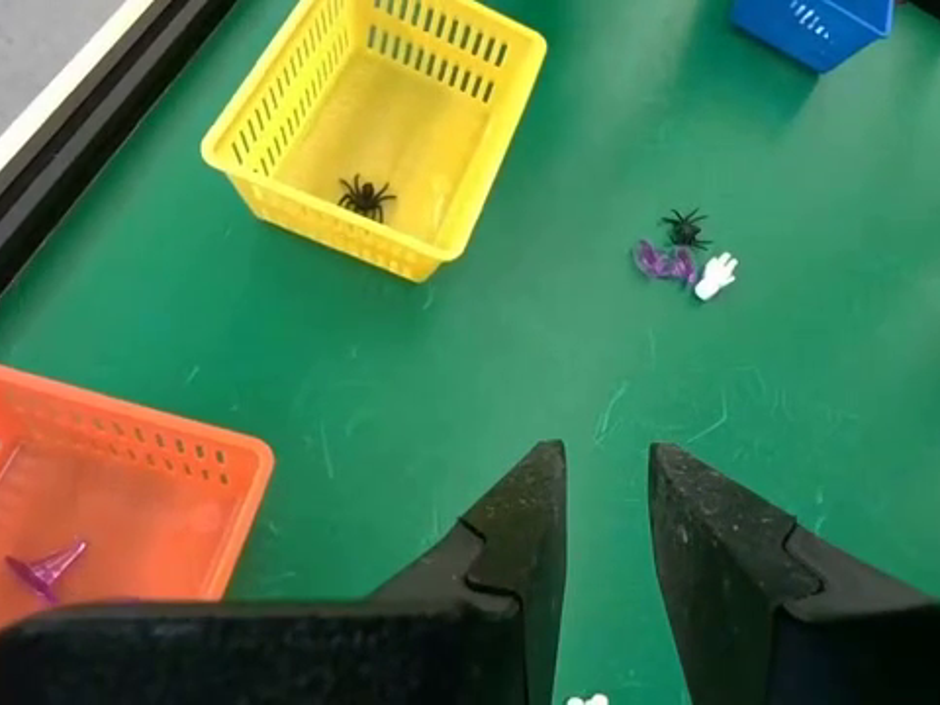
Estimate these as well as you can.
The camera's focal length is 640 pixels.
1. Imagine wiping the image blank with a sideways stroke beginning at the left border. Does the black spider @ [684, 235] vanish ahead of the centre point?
no
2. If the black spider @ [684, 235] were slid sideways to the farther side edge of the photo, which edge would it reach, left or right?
left
